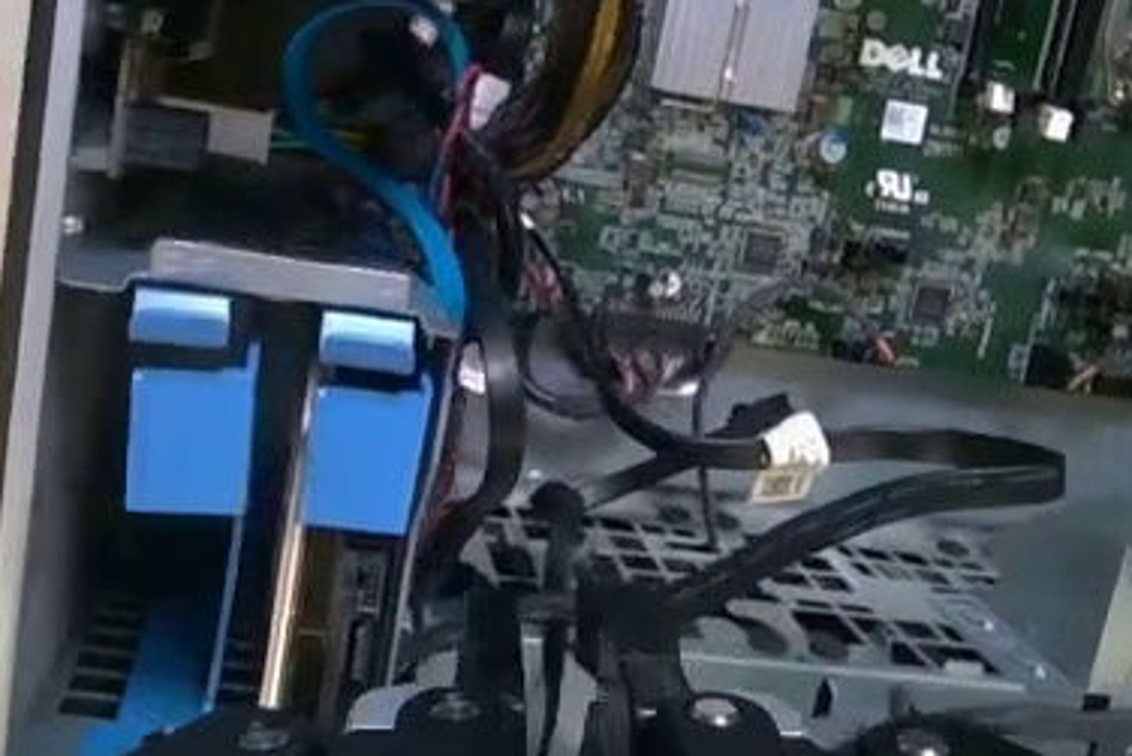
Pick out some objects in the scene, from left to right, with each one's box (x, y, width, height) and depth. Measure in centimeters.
black cable: [418, 232, 109, 358]; 25.3 cm
black cable: [518, 316, 87, 106]; 35.4 cm
black cable: [578, 392, 217, 120]; 33.2 cm

